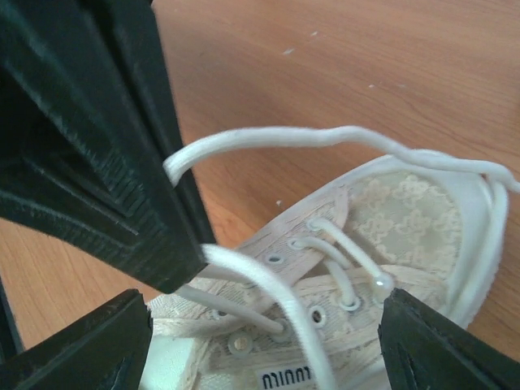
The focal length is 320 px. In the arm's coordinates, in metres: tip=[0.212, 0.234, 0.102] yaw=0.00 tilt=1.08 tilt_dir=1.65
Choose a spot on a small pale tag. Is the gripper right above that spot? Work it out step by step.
Small pale tag: pixel (293, 377)
Spot straight below the gripper: (263, 307)
Offset right in the image ~ 0.005 m
Offset up in the image ~ -0.014 m
Image right, in the arm's axes = (cos(yaw), sin(yaw)) = (cos(0.00), sin(0.00)) = (1.000, 0.000)
Image up, in the arm's axes = (-sin(yaw), cos(yaw)) = (0.000, 1.000)
Move = offset right * image right + offset up * image up = 0.005 * (1.000, 0.000) + (-0.014) * (0.000, 1.000) = (0.005, -0.014) m
New position = tip + move = (0.212, 0.234) + (0.005, -0.014) = (0.217, 0.220) m
Length of the move = sqrt(0.005**2 + (-0.014)**2) = 0.015 m
Lined up (within 0.02 m)? 0.015 < 0.02, so yes
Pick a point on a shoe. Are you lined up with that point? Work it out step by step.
Shoe: pixel (419, 215)
Spot straight below the gripper: (263, 307)
Offset right in the image ~ 0.069 m
Offset up in the image ~ 0.055 m
Image right, in the arm's axes = (cos(yaw), sin(yaw)) = (cos(0.00), sin(0.00)) = (1.000, 0.000)
Image up, in the arm's axes = (-sin(yaw), cos(yaw)) = (0.000, 1.000)
Move = offset right * image right + offset up * image up = 0.069 * (1.000, 0.000) + 0.055 * (0.000, 1.000) = (0.069, 0.055) m
New position = tip + move = (0.212, 0.234) + (0.069, 0.055) = (0.281, 0.289) m
Length of the move = sqrt(0.069**2 + 0.055**2) = 0.088 m
Lined up (within 0.02 m)? 0.088 >= 0.02, so no
